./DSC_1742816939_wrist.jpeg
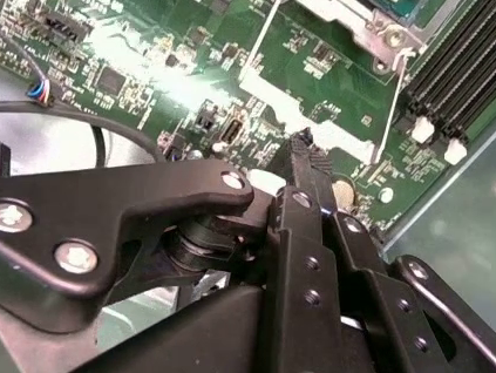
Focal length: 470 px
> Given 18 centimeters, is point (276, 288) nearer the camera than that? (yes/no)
yes
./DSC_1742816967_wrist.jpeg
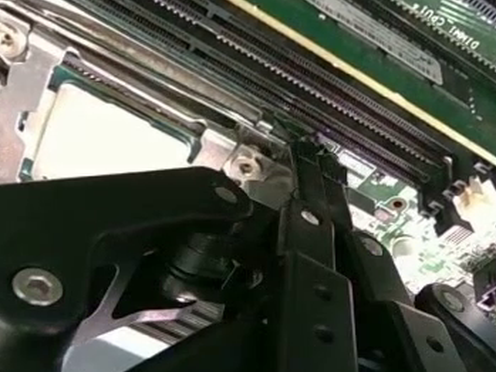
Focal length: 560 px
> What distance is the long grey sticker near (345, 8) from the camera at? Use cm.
11.3 centimeters
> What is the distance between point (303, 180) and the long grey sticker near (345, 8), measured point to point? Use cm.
4.3 centimeters
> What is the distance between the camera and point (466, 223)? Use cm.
14.0 centimeters
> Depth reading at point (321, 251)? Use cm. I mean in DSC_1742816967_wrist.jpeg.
10.9 centimeters
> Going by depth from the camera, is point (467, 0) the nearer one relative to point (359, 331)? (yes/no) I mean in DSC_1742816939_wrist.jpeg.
no
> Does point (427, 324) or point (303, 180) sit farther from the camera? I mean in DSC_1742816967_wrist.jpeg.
point (303, 180)
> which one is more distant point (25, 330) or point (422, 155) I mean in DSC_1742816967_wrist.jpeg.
point (422, 155)
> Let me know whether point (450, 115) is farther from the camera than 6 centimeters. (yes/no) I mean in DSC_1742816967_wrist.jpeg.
yes
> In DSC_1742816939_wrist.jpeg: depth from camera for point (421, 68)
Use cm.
20.9 centimeters
